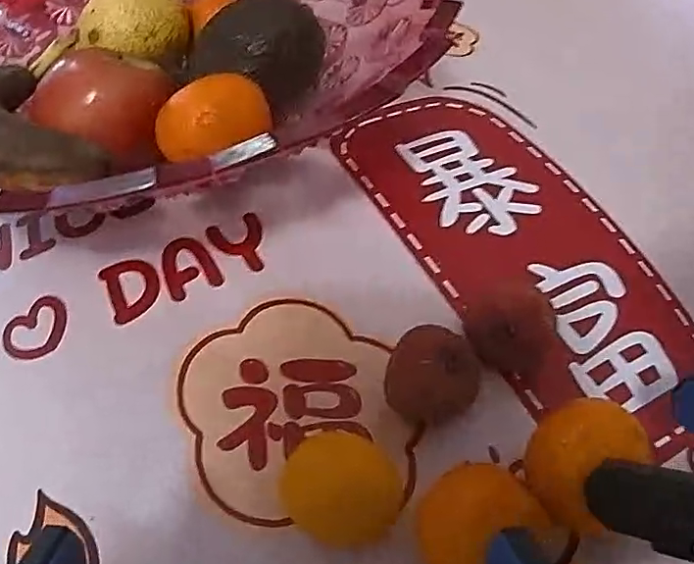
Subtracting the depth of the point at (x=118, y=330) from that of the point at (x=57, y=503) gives -4.4 cm.
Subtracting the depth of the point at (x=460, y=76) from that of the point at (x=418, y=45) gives -10.7 cm.
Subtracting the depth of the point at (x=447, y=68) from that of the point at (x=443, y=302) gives -10.6 cm.
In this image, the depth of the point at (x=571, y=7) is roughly 40.2 cm.
